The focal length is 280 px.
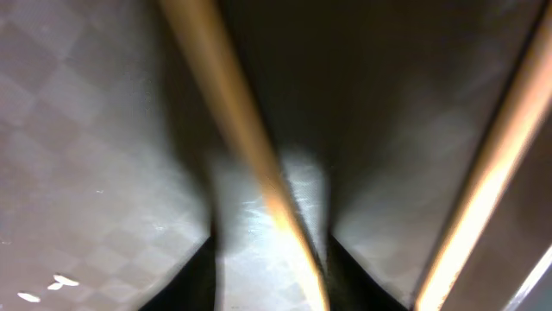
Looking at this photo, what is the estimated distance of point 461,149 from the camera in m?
0.08

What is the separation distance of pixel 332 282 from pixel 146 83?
3.01 inches

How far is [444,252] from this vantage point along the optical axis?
0.10 metres

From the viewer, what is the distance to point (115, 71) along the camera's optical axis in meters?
0.07

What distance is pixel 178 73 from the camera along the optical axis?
2.63 inches

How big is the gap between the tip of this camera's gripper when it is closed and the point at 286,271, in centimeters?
1.2

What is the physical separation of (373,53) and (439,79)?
0.02 meters

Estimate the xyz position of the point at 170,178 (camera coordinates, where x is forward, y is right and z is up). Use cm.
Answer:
(8.2, -3.0, -0.7)

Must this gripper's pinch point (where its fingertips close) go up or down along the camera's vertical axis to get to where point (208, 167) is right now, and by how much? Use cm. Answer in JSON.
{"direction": "up", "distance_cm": 3.1}

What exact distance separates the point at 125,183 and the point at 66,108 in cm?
2.5

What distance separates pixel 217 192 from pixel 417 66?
0.06 metres

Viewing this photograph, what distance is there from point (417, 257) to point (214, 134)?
0.268 feet

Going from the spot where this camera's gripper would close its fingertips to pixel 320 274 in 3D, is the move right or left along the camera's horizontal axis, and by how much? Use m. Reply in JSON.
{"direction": "right", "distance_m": 0.018}

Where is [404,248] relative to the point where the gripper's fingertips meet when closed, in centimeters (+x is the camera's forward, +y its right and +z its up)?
(0.1, 4.5, 0.2)

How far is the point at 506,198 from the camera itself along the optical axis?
0.08 m

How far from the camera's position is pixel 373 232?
0.09 meters

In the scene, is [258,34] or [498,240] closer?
[258,34]

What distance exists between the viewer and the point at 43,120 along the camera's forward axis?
73 millimetres

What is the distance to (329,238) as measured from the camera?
0.293 feet

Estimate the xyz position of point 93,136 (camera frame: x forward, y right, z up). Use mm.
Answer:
(75, -49, 5)

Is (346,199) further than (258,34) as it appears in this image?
Yes

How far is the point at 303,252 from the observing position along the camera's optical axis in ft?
0.32

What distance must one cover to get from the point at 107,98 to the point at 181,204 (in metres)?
0.04

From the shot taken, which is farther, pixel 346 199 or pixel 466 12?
pixel 346 199

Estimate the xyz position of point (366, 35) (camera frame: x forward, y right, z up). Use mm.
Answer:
(63, 21, 27)
